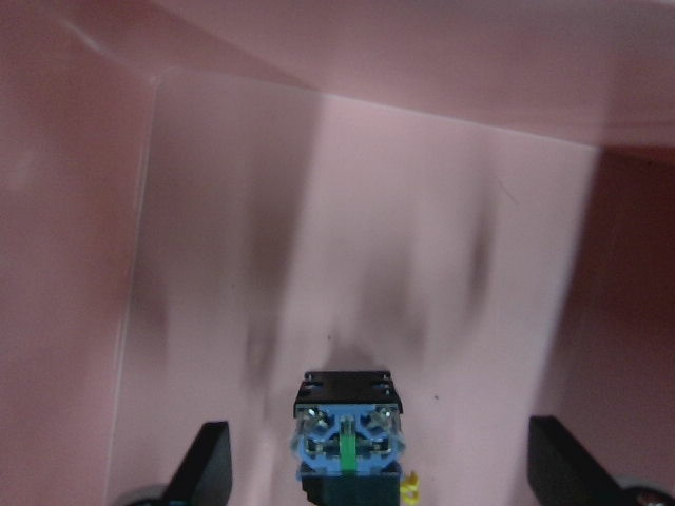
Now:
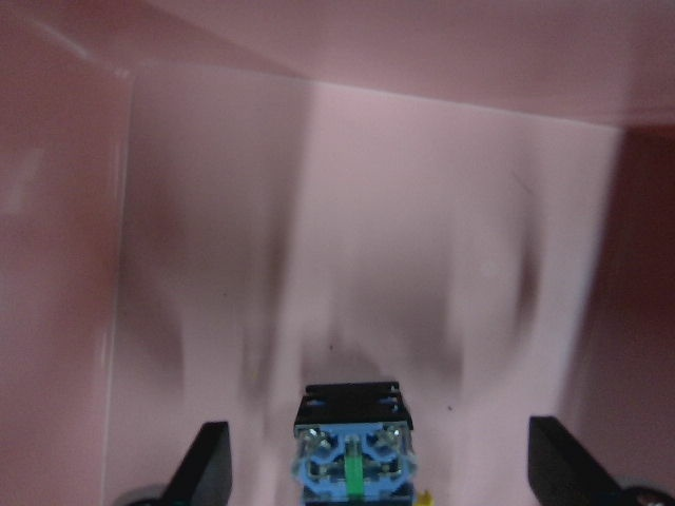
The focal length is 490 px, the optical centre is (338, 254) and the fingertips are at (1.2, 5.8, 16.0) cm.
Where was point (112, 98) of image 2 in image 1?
[137, 101]
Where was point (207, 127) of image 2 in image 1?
[224, 132]
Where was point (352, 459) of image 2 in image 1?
[347, 437]
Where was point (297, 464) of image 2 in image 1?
[296, 440]
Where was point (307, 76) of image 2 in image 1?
[318, 88]
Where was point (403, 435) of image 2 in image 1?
[393, 417]
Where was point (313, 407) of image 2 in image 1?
[312, 389]
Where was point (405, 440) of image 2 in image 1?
[395, 421]
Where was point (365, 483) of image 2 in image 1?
[358, 460]
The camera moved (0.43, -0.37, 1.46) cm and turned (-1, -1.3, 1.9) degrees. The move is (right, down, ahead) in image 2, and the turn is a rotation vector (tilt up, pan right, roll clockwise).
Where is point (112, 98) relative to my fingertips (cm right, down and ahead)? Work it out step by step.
Match in image 1: (137, 101)
Lens distortion: small
With the camera's turn undone = (137, 101) rotated by (1, 1.3, -1.9) degrees = (144, 100)
Shift in x = 144 - 112 = 32 px
Pixels from centre = 144 - 338 = -194 px
Depth = (focal length * move right - pixels from centre * move ahead) / shift = (490 * 0.43 - (-194) * 1.46) / 32 = (210.7 - (-283.24)) / 32 = 493.94 / 32 = 15.4 cm
Right of the camera = (x - centre x) * depth / focal length = (112 - 338) * 15.4 / 490 = -7.1 cm
Down from the camera = (y - centre y) * depth / focal length = (98 - 254) * 15.4 / 490 = -4.9 cm
From the fingertips = (right, down, depth) - fingertips = (-7.1, -4.9, 15.4) - (1.2, 5.8, 16.0) = (-8.3, -10.7, -0.6) cm
Between the fingers? no
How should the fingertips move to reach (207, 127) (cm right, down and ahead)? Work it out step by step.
Match in image 1: (224, 132)
Lens distortion: small
With the camera's turn undone = (224, 132) rotated by (1, 1.3, -1.9) degrees = (231, 127)
Shift in x = 231 - 207 = 24 px
Pixels from centre = 231 - 338 = -107 px
Depth = (focal length * move right - pixels from centre * move ahead) / shift = (490 * 0.43 - (-107) * 1.46) / 24 = (210.7 - (-156.22)) / 24 = 366.92 / 24 = 15.3 cm
Right of the camera = (x - centre x) * depth / focal length = (207 - 338) * 15.3 / 490 = -4.1 cm
Down from the camera = (y - centre y) * depth / focal length = (127 - 254) * 15.3 / 490 = -4.0 cm
From the fingertips = (right, down, depth) - fingertips = (-4.1, -4.0, 15.3) - (1.2, 5.8, 16.0) = (-5.3, -9.8, -0.7) cm
Between the fingers? no
